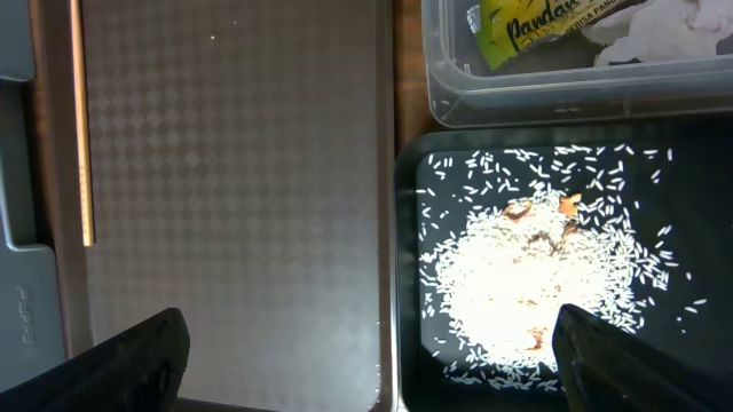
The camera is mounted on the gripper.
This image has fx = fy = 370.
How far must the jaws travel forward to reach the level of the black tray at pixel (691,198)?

5.3 in

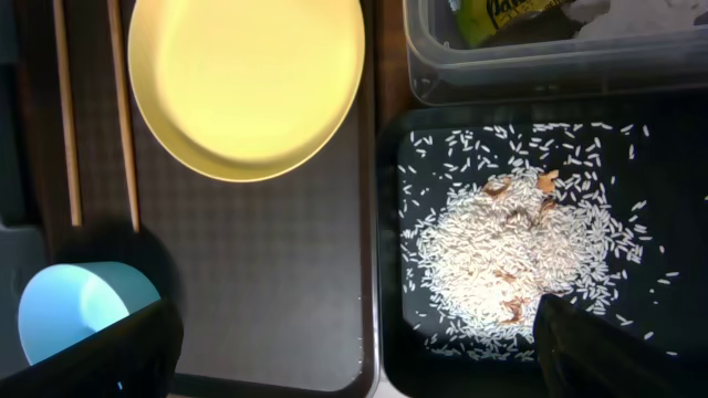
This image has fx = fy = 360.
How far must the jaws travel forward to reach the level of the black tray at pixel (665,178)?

5.3 in

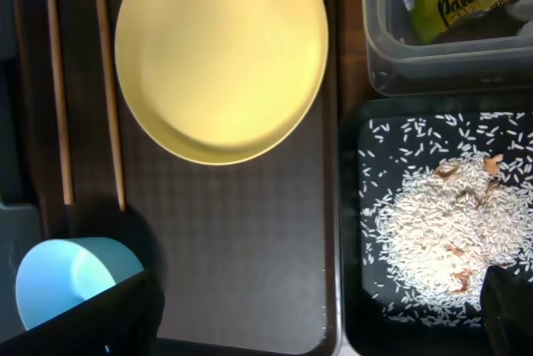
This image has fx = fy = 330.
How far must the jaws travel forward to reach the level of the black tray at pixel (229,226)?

6.9 in

